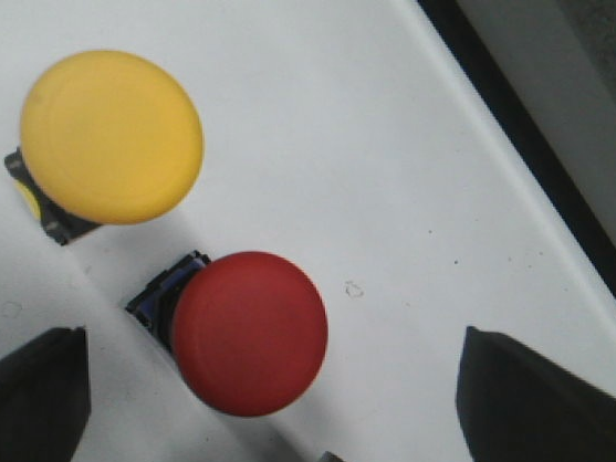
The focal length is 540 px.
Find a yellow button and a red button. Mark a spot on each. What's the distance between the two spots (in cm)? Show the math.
Yellow button: pixel (112, 146), depth ≈ 11.6 cm
Red button: pixel (249, 326), depth ≈ 12.6 cm
Gap across the image ≈ 4.9 cm
Depth gap = 12.6 − 11.6 = 1.0 cm
Total distance = √(gap across the image² + depth gap²) = √(4.9² + 1.0²) = 5.0 cm
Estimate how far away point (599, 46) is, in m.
0.215
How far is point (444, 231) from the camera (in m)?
0.250
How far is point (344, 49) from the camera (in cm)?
23.5
